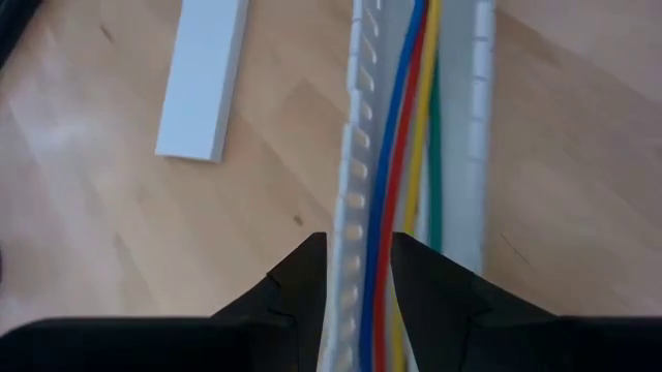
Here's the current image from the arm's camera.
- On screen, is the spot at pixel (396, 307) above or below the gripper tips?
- below
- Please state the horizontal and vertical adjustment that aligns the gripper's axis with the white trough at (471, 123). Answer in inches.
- 2.1 in to the right, 1.2 in up
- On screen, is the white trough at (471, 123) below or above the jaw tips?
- above
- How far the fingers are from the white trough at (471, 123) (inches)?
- 3.3 in
